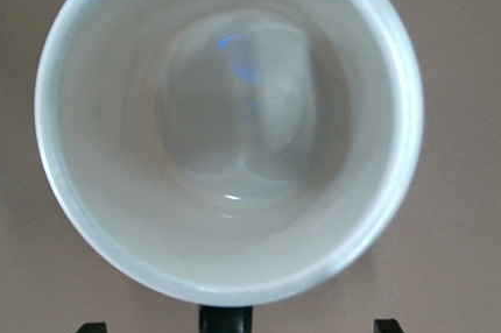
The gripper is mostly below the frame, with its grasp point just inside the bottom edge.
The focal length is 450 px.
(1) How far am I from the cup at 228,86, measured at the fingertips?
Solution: 9.6 centimeters
